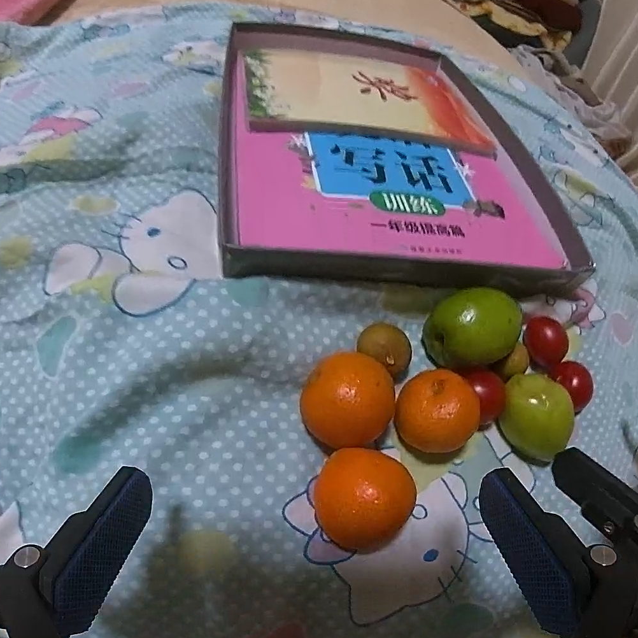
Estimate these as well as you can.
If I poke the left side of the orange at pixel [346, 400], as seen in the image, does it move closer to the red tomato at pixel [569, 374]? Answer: Yes.
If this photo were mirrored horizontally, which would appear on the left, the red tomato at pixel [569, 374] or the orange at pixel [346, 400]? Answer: The red tomato.
